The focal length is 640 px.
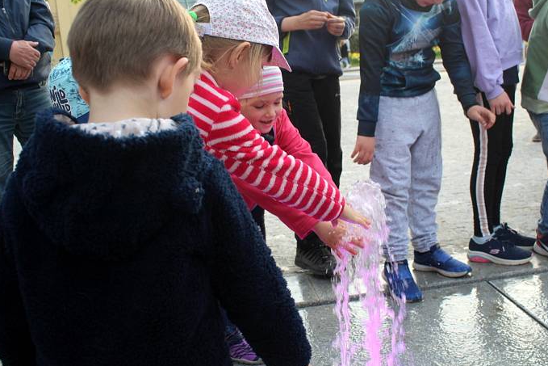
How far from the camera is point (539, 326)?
2.88 metres

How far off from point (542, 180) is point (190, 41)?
472 cm

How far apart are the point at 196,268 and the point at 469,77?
8.07 ft

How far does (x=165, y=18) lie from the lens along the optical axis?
1285mm

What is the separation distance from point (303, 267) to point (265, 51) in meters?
1.73

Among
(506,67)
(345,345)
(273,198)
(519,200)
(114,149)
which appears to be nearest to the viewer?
(114,149)

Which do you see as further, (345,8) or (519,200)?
(519,200)

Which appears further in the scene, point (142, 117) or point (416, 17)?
point (416, 17)

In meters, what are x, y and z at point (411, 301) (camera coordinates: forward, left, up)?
(3.20, -0.69, -0.59)

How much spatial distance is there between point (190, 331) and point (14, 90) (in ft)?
8.70

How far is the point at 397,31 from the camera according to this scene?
314 centimetres

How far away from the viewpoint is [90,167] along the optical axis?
1164 mm

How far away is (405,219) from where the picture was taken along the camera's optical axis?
332 cm

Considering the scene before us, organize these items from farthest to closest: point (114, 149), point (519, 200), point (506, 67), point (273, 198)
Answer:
point (519, 200)
point (506, 67)
point (273, 198)
point (114, 149)

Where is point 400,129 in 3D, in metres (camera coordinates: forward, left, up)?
(3.23, -0.64, 0.27)

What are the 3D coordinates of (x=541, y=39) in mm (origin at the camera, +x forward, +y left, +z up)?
(3592, -1524, 812)

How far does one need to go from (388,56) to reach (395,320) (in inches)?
51.1

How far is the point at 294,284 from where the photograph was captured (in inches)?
136

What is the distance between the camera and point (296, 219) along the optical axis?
2187mm

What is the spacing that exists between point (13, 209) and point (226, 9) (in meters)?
1.04

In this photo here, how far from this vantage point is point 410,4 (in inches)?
124

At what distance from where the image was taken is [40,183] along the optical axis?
3.89 feet

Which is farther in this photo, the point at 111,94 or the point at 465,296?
the point at 465,296
